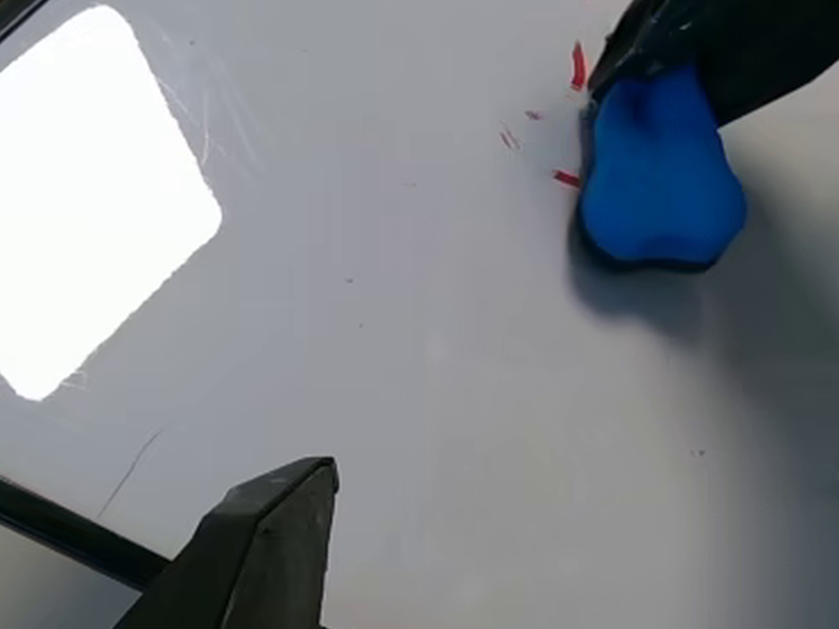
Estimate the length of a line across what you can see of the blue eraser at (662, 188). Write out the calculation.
Physical span ≈ 2.5 cm
Edges: (662, 75), (662, 265)
Span in the image = 265 − 75 = 190 px
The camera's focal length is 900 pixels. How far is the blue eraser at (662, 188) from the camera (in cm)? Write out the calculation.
Distance = focal length × physical span / span in the image = 900 × 2.5 / 190 = 11.8 cm
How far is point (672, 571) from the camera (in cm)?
10.1
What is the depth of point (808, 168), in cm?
15.2
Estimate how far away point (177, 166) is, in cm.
8.4
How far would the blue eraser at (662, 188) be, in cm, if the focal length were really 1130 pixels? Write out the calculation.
Distance = focal length × physical span / span in the image = 1130 × 2.5 / 190 = 14.9 cm
